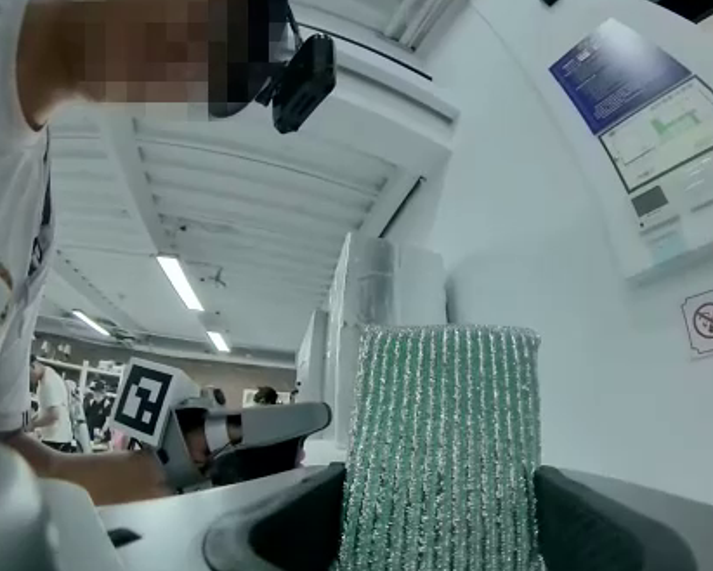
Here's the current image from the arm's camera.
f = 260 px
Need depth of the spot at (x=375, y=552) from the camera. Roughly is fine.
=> 7 cm
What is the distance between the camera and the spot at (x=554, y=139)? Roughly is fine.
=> 64 cm
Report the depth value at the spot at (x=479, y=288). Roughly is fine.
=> 83 cm
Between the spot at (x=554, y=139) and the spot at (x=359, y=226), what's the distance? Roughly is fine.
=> 175 cm
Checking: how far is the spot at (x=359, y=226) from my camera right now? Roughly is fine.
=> 230 cm
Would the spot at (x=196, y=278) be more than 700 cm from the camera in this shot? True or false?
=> False
